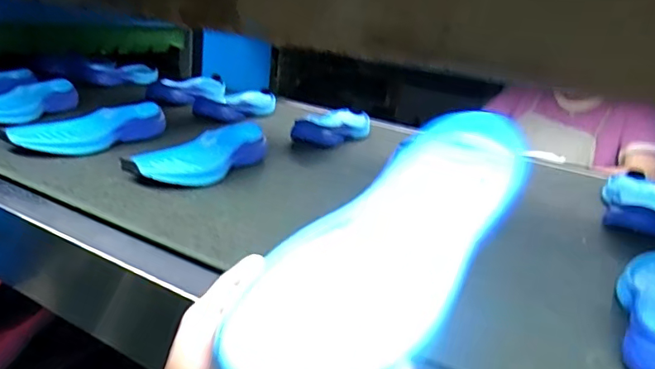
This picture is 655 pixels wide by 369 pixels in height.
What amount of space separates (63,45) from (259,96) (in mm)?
430

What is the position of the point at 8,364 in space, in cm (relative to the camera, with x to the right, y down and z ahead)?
(-53.4, 30.1, 86.5)

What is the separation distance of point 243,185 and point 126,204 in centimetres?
16.5

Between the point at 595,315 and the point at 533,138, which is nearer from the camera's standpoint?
the point at 595,315

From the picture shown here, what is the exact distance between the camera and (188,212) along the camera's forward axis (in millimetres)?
583

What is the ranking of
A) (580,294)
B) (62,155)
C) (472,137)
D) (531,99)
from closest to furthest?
(472,137) < (580,294) < (62,155) < (531,99)

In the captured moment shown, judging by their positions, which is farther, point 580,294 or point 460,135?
point 580,294

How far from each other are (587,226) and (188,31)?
103.9cm

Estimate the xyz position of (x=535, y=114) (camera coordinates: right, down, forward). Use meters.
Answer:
(0.557, -0.187, 1.378)

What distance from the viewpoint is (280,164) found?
2.624ft

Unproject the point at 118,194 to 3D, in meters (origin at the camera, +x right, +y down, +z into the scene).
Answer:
(-0.243, 0.011, 0.600)

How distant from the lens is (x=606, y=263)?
1.922 ft

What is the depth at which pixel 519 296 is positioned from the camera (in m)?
0.463

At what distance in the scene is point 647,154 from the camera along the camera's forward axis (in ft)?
3.917

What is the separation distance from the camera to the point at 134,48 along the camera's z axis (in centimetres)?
120.3

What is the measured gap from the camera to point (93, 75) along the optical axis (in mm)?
1128

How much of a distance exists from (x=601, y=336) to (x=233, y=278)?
329 millimetres

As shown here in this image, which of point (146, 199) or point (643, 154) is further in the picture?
point (643, 154)

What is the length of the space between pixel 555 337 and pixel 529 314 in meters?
0.028

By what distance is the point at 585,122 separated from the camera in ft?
4.289

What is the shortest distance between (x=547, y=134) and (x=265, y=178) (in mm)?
854

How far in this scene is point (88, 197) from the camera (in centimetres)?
58.0

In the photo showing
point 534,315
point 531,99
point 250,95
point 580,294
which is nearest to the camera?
point 534,315
